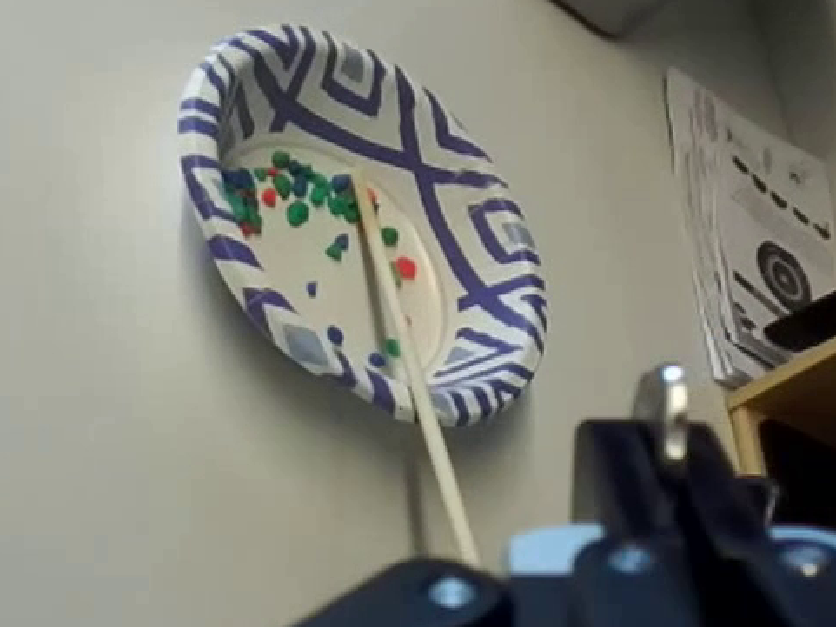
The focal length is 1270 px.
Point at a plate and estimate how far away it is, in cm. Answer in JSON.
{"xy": [296, 106], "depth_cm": 44.3}
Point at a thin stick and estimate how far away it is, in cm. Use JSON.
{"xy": [372, 228], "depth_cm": 45.0}
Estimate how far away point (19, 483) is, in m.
0.33
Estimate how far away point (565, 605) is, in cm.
12.7
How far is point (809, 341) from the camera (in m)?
0.58
